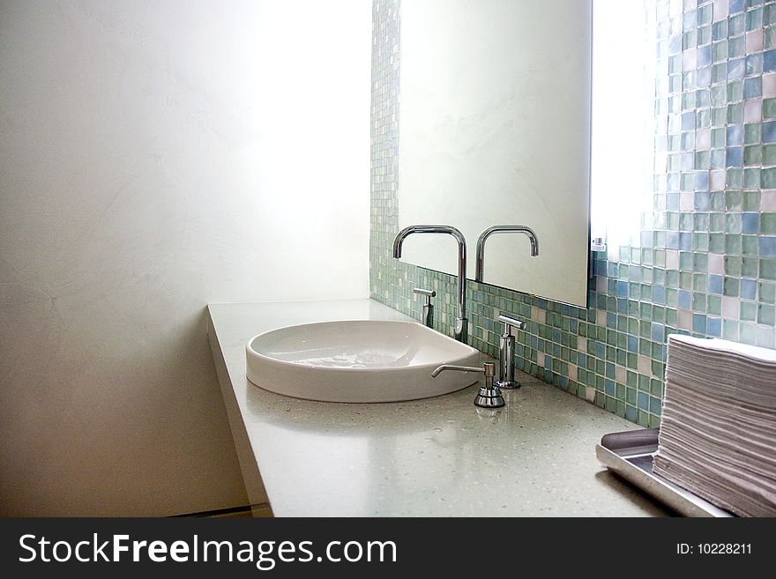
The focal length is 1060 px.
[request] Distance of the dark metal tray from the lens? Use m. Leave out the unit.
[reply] 1.34
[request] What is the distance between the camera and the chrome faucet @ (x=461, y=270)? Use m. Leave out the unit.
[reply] 1.95
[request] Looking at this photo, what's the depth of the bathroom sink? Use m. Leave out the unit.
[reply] 2.11
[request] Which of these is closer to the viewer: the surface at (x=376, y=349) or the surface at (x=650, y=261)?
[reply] surface at (x=650, y=261)
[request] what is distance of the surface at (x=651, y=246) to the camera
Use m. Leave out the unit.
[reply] 1.51
